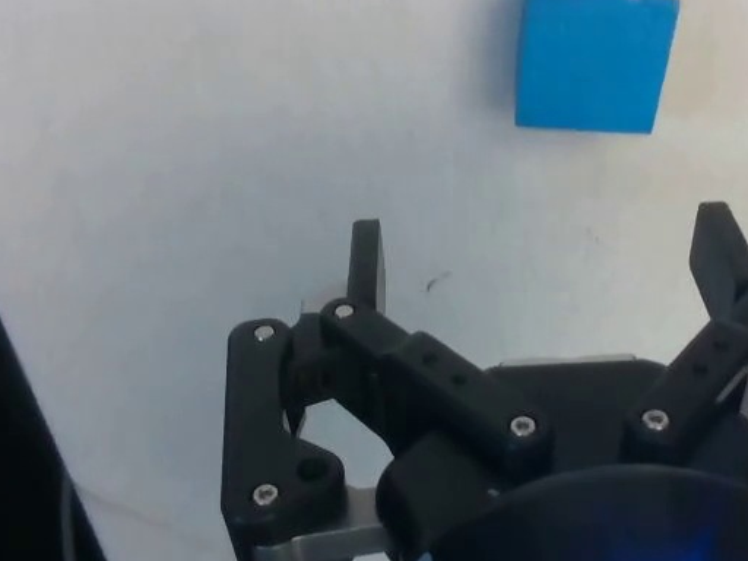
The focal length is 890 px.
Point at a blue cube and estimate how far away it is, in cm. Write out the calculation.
Location: (593, 60)
Edges: (518, 52), (667, 61)
Size in the image = sqrt((667 - 518)^2 + (61 - 52)^2) = 149 px
Actual size ≈ 5.1 cm
Depth = focal length * actual size / size in the image = 890 * 5.1 / 149 = 30.5 cm
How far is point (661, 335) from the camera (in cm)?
44.4
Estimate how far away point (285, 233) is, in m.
0.424
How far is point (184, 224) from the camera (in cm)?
42.6
